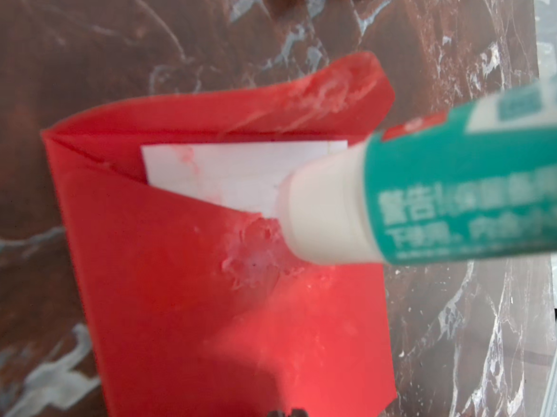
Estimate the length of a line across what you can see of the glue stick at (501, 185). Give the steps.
Real span ≈ 2.1 cm
Opposite edges: (473, 101), (524, 253)
Apparent span = √((524 − 473)² + (253 − 101)²) = 160 px
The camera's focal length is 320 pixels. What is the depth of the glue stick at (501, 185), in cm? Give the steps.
Depth = focal length × real span ÷ apparent span = 320 × 2.1 ÷ 160 = 4.2 cm
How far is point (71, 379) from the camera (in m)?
0.065
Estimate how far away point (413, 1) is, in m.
0.164
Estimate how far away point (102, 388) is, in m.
0.068
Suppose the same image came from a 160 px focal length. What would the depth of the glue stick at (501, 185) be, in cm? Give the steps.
Depth = focal length × real span ÷ apparent span = 160 × 2.1 ÷ 160 = 2.1 cm
